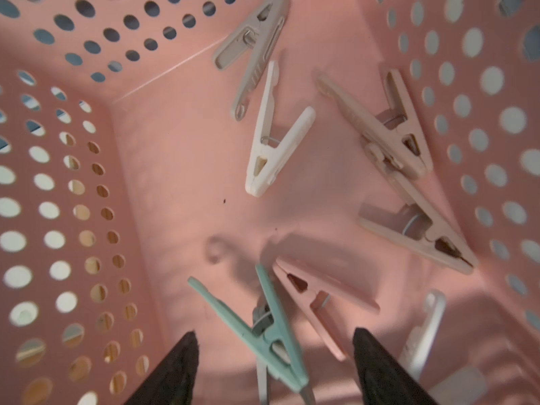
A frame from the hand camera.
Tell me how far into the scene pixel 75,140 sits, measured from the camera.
14.5 centimeters
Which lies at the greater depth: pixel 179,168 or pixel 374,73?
pixel 179,168
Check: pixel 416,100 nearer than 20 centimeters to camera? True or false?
true
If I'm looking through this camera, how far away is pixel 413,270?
11.9 centimeters
